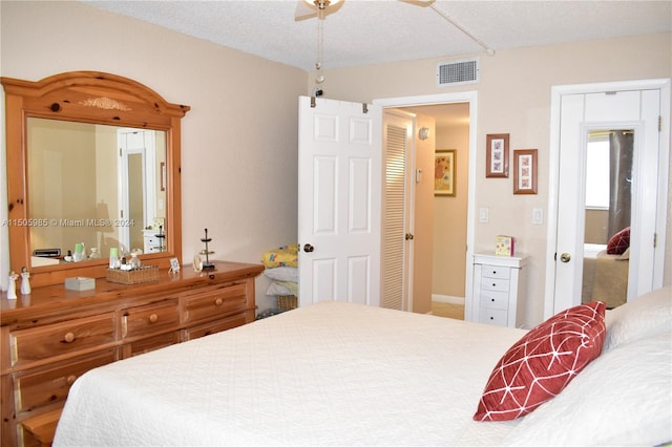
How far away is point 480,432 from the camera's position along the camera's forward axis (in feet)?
4.56

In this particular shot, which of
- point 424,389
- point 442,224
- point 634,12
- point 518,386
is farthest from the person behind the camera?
point 442,224

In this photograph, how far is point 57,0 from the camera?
9.35 feet

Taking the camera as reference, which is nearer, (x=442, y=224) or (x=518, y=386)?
(x=518, y=386)

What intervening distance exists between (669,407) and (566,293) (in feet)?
9.88

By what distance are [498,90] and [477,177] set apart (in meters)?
0.68

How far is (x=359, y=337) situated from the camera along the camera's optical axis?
7.46 ft

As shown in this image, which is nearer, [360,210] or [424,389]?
[424,389]

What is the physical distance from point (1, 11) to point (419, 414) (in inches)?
109

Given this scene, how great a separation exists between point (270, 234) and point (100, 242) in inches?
63.2

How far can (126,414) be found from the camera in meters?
1.61

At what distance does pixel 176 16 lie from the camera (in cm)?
325

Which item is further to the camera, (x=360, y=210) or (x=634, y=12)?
(x=360, y=210)

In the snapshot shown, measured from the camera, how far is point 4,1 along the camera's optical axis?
2633 mm

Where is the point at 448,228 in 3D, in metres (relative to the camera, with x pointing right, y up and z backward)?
(1.42, -0.06, -6.52)

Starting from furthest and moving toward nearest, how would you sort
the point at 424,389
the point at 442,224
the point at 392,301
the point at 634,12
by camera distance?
the point at 442,224 → the point at 392,301 → the point at 634,12 → the point at 424,389

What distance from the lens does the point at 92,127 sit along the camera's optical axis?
3.03m

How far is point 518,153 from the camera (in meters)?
3.91

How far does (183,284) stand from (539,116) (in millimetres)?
2775

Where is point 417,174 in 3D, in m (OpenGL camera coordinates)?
(0.80, 0.48, -5.12)

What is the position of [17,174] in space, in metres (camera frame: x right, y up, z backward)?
(-1.63, 0.25, -2.66)

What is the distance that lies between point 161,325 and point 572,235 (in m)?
2.88

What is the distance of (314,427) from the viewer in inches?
55.8
